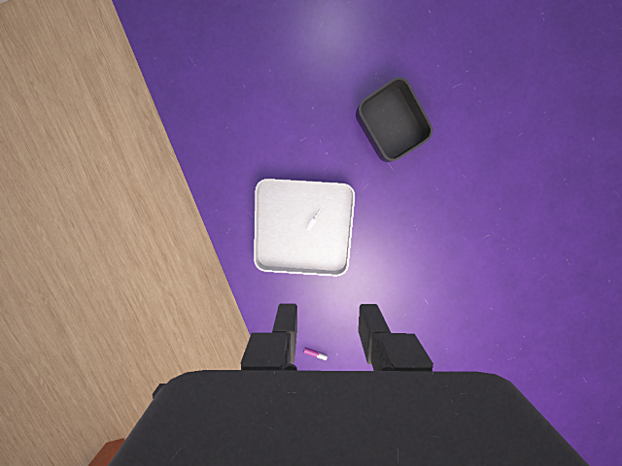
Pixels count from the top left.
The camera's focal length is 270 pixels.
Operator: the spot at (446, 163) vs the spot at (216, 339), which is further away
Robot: The spot at (216, 339).
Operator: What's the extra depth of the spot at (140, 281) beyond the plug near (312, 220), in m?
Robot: Approximately 0.748 metres.
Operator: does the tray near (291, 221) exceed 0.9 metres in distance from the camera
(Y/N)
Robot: N.
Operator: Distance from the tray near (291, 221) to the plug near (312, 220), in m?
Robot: Approximately 0.037 metres.
